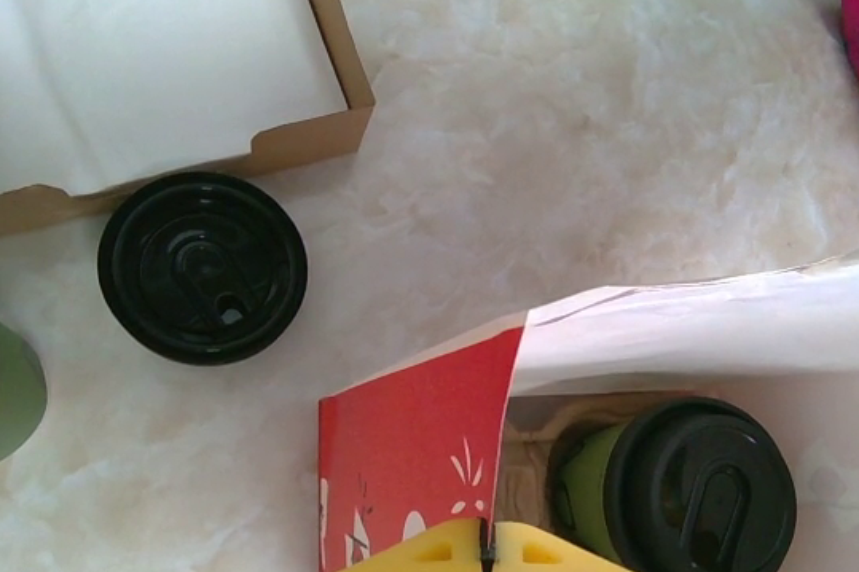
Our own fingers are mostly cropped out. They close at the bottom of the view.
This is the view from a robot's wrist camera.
The left/right displacement of the green cup at (13, 376) relative to the tool tip is 18 centimetres left.
The left/right displacement of the black lid at (201, 257) relative to the tool tip is 14 centimetres left.
The left/right displacement of the cardboard box at (294, 145) relative to the tool tip is 10 centimetres left.
Ignoring sideways offset, the black lid at (201, 257) is ahead of the fingertips along the tool axis by 22 centimetres.
The axial distance from the jaws to the green cup at (13, 376) is 13 centimetres.
Relative to the camera, the cardboard box at (294, 145) sits at a depth of 31 centimetres.
